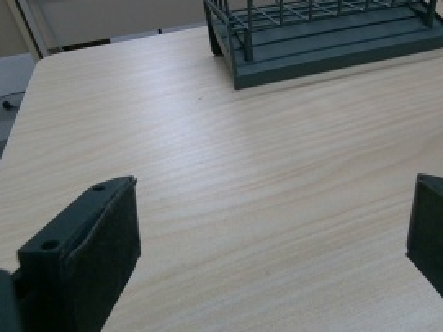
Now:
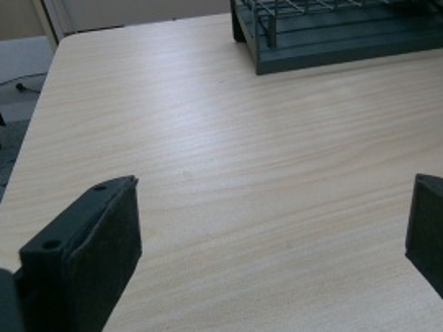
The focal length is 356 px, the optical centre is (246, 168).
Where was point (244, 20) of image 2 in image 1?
[220, 34]
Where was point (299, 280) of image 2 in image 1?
[279, 309]
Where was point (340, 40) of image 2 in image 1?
[318, 49]
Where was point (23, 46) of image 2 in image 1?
[8, 64]
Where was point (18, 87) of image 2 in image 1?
[5, 105]
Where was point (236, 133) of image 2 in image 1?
[214, 153]
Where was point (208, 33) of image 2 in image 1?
[187, 47]
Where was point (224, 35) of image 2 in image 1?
[203, 48]
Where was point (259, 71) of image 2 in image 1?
[237, 85]
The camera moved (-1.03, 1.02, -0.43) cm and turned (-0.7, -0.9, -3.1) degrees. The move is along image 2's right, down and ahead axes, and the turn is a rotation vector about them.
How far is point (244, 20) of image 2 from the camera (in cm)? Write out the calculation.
Match in image 1: (220, 34)
Lens distortion: small
Corrected for the turn = (220, 34) rotated by (0.7, 0.9, 3.1) degrees = (233, 28)
Disparity in x = 233 - 244 = -11 px
Pixels from centre = 233 - 246 = -13 px
Depth = (focal length · move right - pixels from centre · move ahead) / disparity = (356 · (-1.03) - (-13) · (-0.43)) / (-11) = (-366.68 - 5.59) / (-11) = -372.27 / (-11) = 33.8 cm
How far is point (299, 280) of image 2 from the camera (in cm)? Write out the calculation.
Match in image 1: (279, 309)
Lens distortion: small
Corrected for the turn = (279, 309) rotated by (0.7, 0.9, 3.1) degrees = (277, 306)
Disparity in y = 306 - 280 = 26 px
Pixels from centre = 306 - 168 = 138 px
Depth = (focal length · move down - pixels from centre · move ahead) / disparity = (356 · 1.02 - 138 · (-0.43)) / 26 = (363.12 - (-59.34)) / 26 = 422.46 / 26 = 16.2 cm
